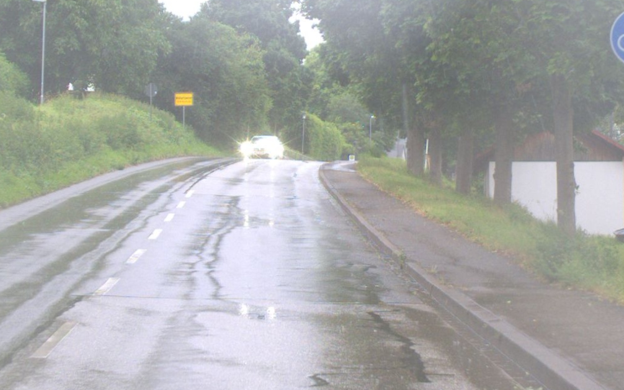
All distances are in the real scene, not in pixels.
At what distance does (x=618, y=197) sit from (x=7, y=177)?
36.3 meters

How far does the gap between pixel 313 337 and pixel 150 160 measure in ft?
201

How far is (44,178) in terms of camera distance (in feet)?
164

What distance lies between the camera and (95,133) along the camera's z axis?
236 ft

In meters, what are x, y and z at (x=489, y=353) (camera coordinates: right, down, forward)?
(1.39, 1.23, 16.72)

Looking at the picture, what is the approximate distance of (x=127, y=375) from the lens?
14.9 meters

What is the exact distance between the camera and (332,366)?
15.7 meters

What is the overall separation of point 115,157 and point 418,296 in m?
46.8

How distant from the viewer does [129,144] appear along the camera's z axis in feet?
254

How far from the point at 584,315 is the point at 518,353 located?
2.26 m

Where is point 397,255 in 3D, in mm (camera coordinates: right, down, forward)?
(1246, 872, 31006)

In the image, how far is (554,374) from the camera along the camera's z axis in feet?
48.5

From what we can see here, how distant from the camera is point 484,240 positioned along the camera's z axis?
33.3 meters

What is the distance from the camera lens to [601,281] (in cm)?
2274

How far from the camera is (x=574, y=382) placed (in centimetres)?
1391

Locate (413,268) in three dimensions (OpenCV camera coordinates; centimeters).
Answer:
(135, 97, 2833)

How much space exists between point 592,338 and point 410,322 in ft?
10.6
